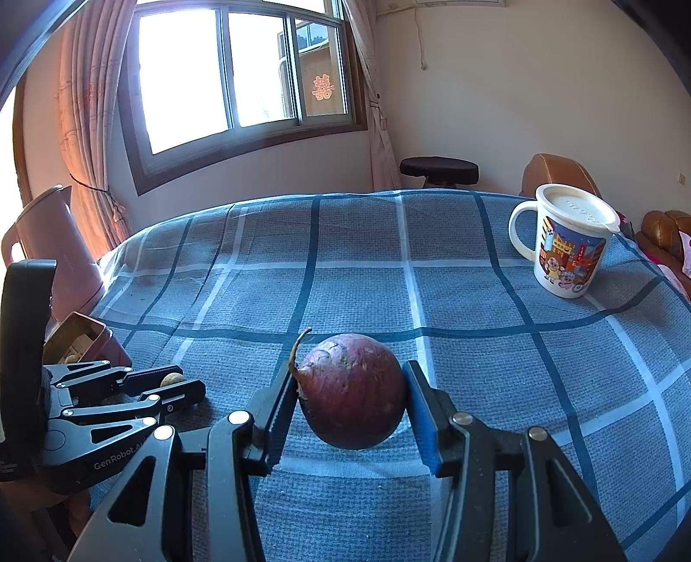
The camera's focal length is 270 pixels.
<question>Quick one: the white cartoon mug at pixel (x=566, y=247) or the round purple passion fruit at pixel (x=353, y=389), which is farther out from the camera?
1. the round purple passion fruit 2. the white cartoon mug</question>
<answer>2</answer>
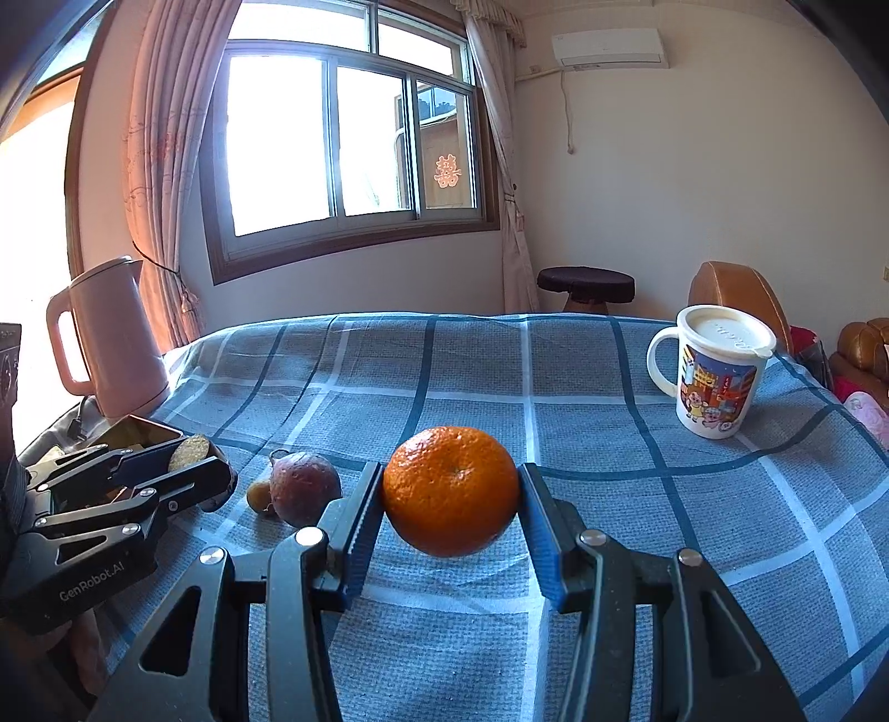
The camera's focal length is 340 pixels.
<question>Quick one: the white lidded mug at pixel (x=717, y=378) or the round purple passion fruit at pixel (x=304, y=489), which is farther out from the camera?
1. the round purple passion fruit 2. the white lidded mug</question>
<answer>2</answer>
